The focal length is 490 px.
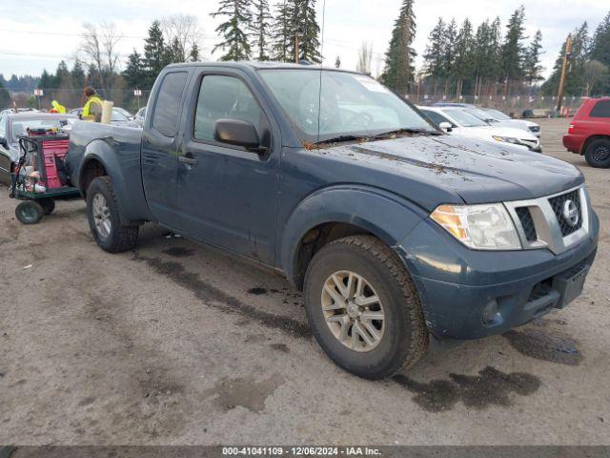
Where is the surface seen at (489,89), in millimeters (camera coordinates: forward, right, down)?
(73312, 27745, -21006)

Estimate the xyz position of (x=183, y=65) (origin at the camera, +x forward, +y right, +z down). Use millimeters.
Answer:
(4391, -1095, -1473)

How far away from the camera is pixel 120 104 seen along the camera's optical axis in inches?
1366

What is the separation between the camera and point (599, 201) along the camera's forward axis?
8133 millimetres

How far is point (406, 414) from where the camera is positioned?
2719 mm

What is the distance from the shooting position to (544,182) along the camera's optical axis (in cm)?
283

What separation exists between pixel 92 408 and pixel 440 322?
6.56ft

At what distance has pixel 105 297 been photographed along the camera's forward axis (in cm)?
437

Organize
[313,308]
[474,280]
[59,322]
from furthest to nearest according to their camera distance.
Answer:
[59,322], [313,308], [474,280]

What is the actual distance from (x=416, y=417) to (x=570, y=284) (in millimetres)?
1182

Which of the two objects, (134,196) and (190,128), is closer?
(190,128)

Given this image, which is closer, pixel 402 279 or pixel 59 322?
pixel 402 279

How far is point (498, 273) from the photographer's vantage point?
96.8 inches

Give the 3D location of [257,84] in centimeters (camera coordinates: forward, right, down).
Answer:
(357, -35, -106)

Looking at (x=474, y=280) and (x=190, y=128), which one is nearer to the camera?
(x=474, y=280)

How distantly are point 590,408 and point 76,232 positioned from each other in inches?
242

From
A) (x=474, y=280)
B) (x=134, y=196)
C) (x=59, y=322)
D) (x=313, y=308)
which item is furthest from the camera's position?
(x=134, y=196)

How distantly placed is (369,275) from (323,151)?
925mm

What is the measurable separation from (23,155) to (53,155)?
63 cm

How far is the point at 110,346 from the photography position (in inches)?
136

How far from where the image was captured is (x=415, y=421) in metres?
2.66

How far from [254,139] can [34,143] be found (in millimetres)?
4892

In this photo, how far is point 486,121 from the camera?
12.8 meters
